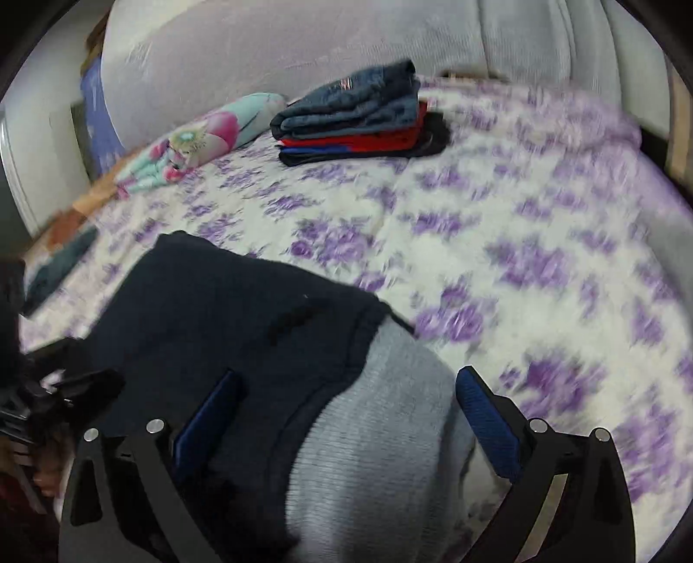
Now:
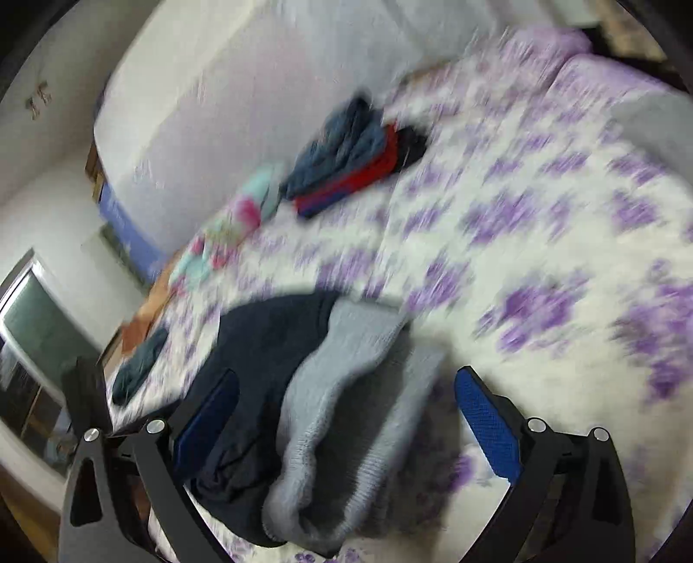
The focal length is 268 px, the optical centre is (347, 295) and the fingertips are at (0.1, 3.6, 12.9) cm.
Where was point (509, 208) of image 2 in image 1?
[539, 260]
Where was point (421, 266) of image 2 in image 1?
[434, 284]
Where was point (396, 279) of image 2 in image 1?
[400, 287]
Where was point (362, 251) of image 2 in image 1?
[357, 233]
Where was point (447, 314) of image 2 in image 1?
[466, 357]
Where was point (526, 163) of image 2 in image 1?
[558, 218]
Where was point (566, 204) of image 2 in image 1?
[596, 286]
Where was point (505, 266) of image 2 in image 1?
[532, 327]
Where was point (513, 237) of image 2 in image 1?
[543, 297]
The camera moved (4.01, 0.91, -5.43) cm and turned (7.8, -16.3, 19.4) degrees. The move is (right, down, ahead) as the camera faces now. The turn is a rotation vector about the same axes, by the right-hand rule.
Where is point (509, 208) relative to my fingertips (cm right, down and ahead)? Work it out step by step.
Same point in image 1: (539, 260)
Lens distortion: too large to triangulate
Depth ~ 17.4 cm
Right of the camera ~ 12.6 cm
Down from the camera ~ -6.8 cm
Offset = (right, down, depth) - fingertips = (12.6, -6.8, 17.4) - (0.1, 3.6, 12.9) = (12.5, -10.4, 4.5) cm
Would the fingertips close on that exact spot? no
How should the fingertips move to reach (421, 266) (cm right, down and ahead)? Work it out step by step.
Same point in image 1: (434, 284)
Lens distortion: small
With the camera's turn undone = (434, 284) rotated by (-7.8, 16.3, -19.4) degrees = (524, 275)
Shift in x = 524 - 421 = 103 px
Pixels from centre = 524 - 347 = 177 px
Depth = (focal length * move right - pixels from centre * move ahead) / shift = (268 * 4.01 - 177 * (-5.43)) / 103 = (1074.68 - (-961.11)) / 103 = 2035.79 / 103 = 19.8 cm
Right of the camera ~ 5.6 cm
Down from the camera ~ -2.2 cm
Offset = (right, down, depth) - fingertips = (5.6, -2.2, 19.8) - (0.1, 3.6, 12.9) = (5.5, -5.8, 6.9) cm
Would the fingertips close on that exact spot? no
